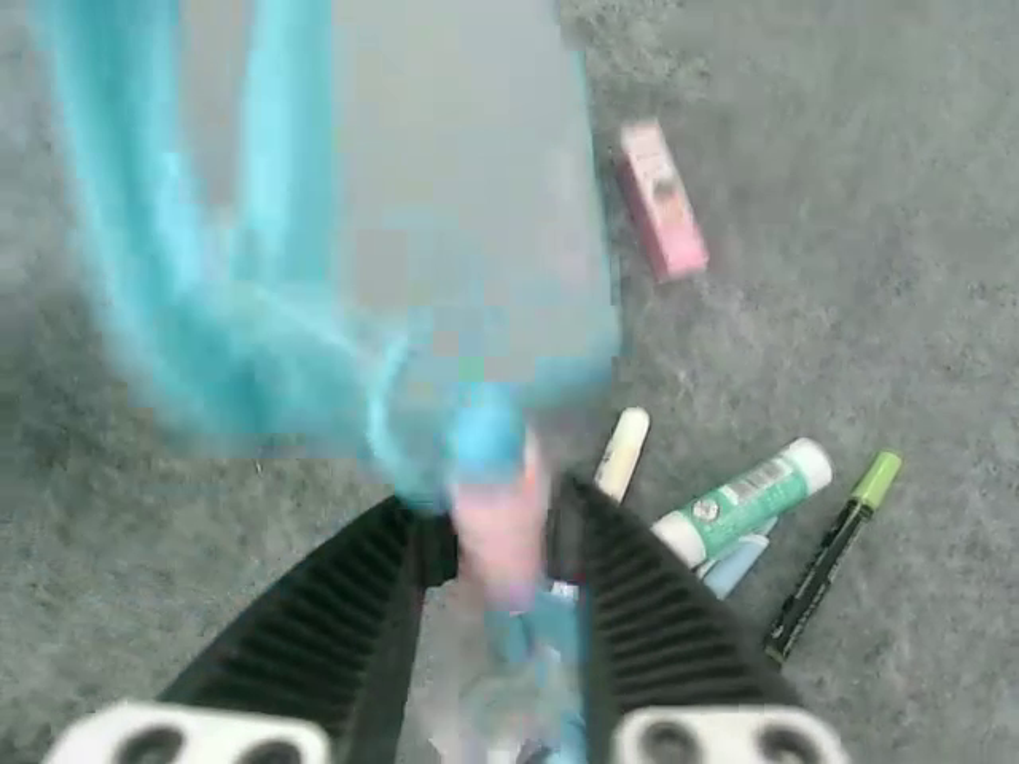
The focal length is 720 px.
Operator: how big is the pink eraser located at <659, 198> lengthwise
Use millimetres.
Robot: about 62mm
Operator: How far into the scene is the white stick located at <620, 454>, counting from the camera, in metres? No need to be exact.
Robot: about 0.27m
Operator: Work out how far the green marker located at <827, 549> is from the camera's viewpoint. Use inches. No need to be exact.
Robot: about 11in
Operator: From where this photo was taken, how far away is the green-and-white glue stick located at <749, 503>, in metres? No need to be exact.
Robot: about 0.26m
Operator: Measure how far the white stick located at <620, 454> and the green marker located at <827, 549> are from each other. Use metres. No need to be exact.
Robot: about 0.09m
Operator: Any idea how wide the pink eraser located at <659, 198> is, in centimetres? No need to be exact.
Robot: about 2cm
